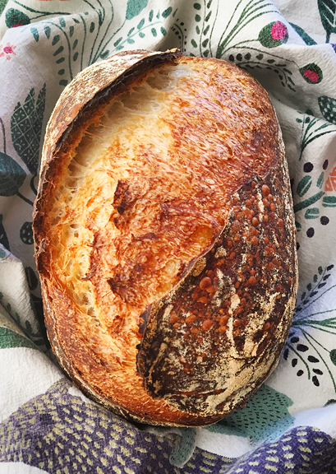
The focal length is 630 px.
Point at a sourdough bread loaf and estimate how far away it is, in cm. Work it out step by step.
Location: (165, 237)
Endpoints: (155, 53), (175, 425)
Size in pixels = √((175 − 155)² + (425 − 53)²) = 373 px
Real size ≈ 24.5 cm
Distance from the camera = focal length × real size ÷ size in pixels = 630 × 24.5 ÷ 373 = 41.4 cm
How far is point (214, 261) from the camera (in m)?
0.401
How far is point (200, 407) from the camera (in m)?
0.430
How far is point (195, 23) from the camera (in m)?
0.511
